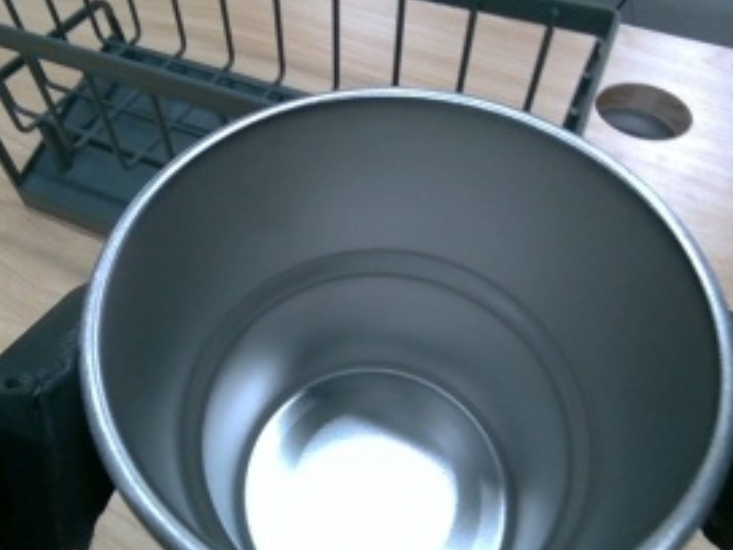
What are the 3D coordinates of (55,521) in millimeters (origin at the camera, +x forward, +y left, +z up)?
(66, 36, -29)

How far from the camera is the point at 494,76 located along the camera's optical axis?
0.345 m

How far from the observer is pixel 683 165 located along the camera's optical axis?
0.993ft

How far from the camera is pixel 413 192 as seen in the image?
9.4 centimetres

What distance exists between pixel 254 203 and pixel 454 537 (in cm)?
6.6

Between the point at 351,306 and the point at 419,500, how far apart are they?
0.121 ft

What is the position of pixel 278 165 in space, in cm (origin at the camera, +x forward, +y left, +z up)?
(8.7, 1.3, 1.6)

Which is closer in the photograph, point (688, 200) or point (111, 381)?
point (111, 381)

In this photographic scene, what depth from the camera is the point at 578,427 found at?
0.090 meters

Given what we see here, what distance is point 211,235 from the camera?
3.35 inches

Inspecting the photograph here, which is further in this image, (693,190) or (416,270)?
(693,190)

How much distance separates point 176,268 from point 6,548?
1.57 inches

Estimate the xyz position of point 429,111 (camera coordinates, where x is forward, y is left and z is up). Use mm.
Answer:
(86, -9, 24)

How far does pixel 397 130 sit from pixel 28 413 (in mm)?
61

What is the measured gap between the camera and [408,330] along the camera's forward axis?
4.40 inches

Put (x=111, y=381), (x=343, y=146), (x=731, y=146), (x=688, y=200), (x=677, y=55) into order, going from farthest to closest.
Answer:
(x=677, y=55)
(x=731, y=146)
(x=688, y=200)
(x=343, y=146)
(x=111, y=381)

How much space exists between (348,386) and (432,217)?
0.140ft

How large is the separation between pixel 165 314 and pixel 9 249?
0.225 metres

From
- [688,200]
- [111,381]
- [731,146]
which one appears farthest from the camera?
[731,146]

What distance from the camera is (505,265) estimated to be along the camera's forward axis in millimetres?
96

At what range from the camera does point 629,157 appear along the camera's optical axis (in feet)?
1.003

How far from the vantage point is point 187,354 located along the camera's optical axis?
8.7 cm

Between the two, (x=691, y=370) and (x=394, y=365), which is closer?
(x=691, y=370)
